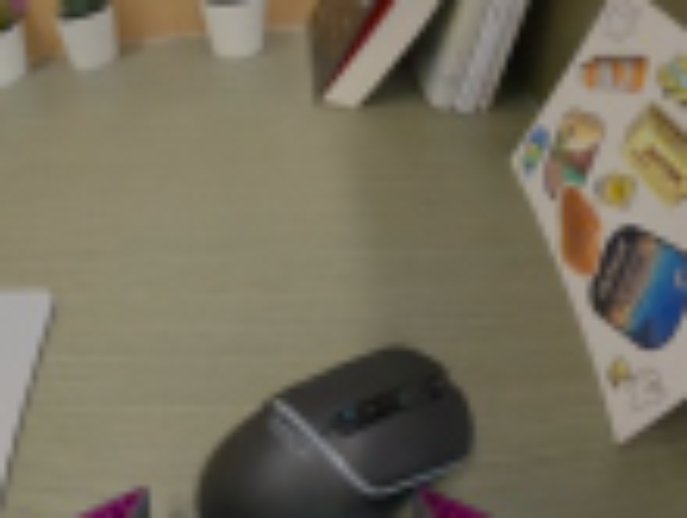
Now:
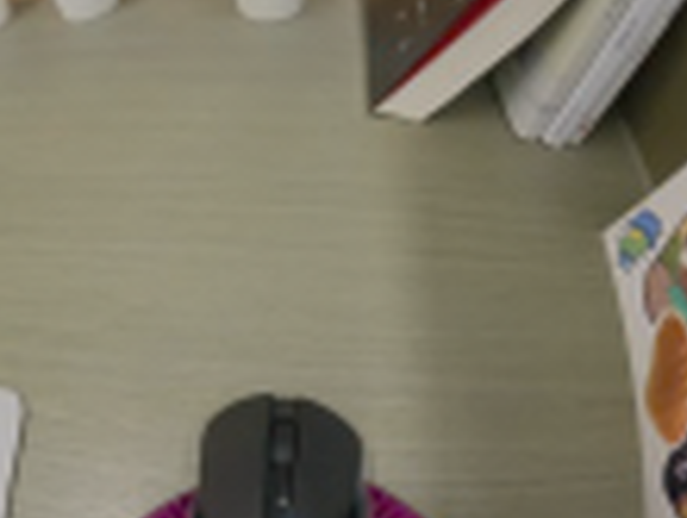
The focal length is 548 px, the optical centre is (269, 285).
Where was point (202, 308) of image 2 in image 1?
[195, 226]
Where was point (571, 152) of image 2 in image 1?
[482, 116]
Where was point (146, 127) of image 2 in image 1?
[147, 128]
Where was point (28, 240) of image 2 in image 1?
[57, 201]
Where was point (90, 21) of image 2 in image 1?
[96, 70]
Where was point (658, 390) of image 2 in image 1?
[569, 243]
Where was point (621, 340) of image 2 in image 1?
[534, 224]
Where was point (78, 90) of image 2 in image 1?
[91, 112]
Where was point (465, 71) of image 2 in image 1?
[382, 59]
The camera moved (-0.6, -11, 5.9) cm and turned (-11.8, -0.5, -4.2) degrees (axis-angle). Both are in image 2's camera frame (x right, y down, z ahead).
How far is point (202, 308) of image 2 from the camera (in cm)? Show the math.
Match in image 1: (195, 226)
Lens distortion: small
Without the rotation = (195, 226) rotated by (11.8, 0.5, 4.2) degrees = (206, 102)
Shift in y = 102 − 308 = -206 px
Pixels from centre = 102 − 285 = -183 px
Depth = (focal length × move down − pixels from centre × move ahead) / shift = (548 × (-11) − (-183) × 5.9) / (-206) = (-6028 − (-1079.7)) / (-206) = -4948.3 / (-206) = 24.0 cm
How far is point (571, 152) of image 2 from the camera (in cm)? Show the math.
Match in image 1: (482, 116)
Lens distortion: too large to triangulate
Depth ≈ 28.4 cm
